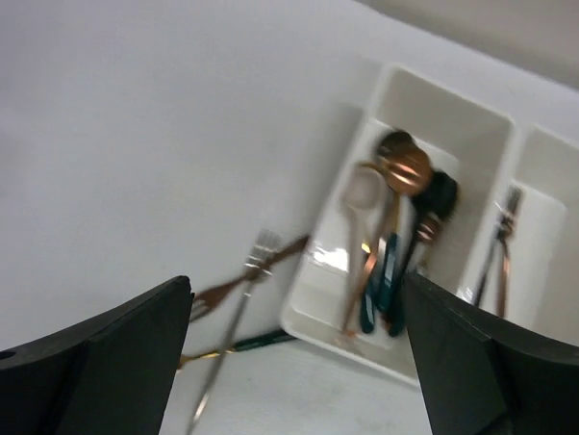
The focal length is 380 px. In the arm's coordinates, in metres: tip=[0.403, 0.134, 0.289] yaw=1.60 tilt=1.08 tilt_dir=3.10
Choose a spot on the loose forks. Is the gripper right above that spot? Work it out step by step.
Loose forks: pixel (223, 290)
Where the gripper would land: (275, 300)
Gap right in the picture ≈ -0.054 m
Gap up in the picture ≈ 0.012 m
Picture right, in the arm's axes = (cos(yaw), sin(yaw)) = (cos(1.60), sin(1.60)) = (-0.029, 1.000)
Picture up, in the arm's axes = (-sin(yaw), cos(yaw)) = (-1.000, -0.029)
Move = gap right · picture right + gap up · picture up = -0.054 · (-0.029, 1.000) + 0.012 · (-1.000, -0.029) = (-0.010, -0.054) m
New position = tip + move = (0.403, 0.134) + (-0.010, -0.054) = (0.393, 0.080) m
Length of the move = √((-0.010)² + (-0.054)²) = 0.055 m
Lined up (within 0.02 m)? 0.055 ≥ 0.02, so no
